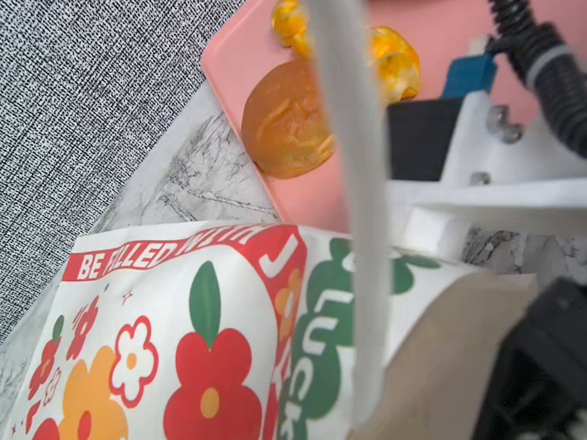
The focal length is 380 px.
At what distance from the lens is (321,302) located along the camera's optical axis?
0.087 m

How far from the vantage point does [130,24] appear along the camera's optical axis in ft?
1.539

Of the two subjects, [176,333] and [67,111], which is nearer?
[176,333]

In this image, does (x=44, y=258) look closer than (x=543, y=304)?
No

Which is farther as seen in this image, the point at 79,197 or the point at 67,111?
the point at 79,197

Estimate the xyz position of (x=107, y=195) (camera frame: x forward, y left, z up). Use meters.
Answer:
(0.523, 0.260, 0.029)

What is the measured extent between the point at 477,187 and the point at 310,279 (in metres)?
0.054

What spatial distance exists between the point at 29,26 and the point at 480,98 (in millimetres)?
473

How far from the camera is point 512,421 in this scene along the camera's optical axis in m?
0.077

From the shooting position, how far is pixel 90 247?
0.212m

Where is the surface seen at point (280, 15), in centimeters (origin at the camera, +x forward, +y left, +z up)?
(41.3, 1.5, 18.6)

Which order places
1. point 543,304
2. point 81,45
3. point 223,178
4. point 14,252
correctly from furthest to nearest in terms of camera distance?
1. point 14,252
2. point 81,45
3. point 223,178
4. point 543,304

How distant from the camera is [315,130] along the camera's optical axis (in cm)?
31.7

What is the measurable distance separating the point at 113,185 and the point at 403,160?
484 mm

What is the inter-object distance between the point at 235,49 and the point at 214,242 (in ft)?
1.267

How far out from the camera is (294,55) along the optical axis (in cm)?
41.5

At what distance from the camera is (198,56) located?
52.3 centimetres

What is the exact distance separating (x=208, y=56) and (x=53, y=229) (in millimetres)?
299

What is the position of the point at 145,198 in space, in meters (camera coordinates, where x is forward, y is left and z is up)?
(0.452, 0.177, 0.022)

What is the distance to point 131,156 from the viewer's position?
523mm

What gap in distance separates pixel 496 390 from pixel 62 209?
1.813 ft

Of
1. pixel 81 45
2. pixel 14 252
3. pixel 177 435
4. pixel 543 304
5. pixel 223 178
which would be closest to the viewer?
pixel 543 304

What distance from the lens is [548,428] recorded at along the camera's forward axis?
0.074 m
